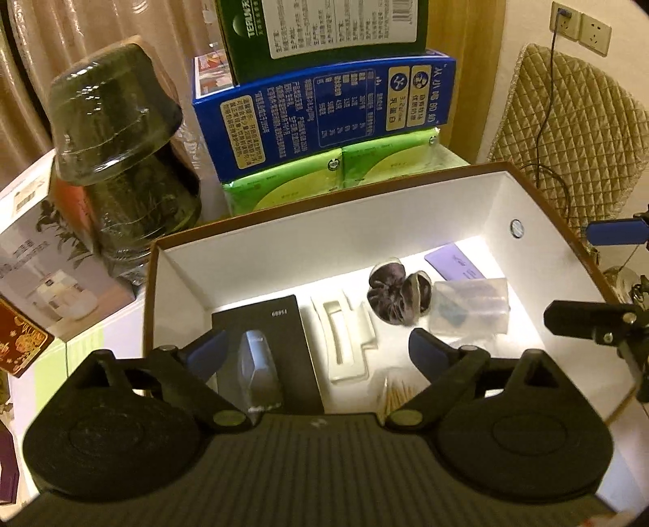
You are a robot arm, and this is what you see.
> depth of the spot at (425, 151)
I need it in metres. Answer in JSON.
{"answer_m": 0.34}
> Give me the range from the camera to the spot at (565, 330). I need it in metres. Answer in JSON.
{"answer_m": 0.11}
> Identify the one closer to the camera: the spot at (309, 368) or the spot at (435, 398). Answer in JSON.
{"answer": "spot at (435, 398)"}
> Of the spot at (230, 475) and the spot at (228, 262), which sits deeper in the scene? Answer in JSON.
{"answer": "spot at (228, 262)"}
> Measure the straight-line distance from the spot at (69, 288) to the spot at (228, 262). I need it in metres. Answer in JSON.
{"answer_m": 0.20}
